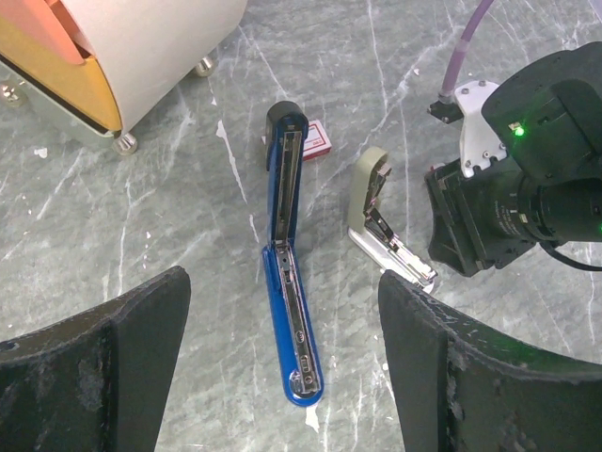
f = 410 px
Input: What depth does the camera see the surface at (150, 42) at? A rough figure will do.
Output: Depth: 28 cm.
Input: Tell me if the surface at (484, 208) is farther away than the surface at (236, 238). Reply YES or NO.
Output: NO.
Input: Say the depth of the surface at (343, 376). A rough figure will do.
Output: It's about 39 cm away.
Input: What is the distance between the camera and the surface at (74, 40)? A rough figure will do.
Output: That's 24 cm.
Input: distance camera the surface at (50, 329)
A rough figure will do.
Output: Close to 9 cm.
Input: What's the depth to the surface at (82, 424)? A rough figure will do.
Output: 8 cm from the camera.
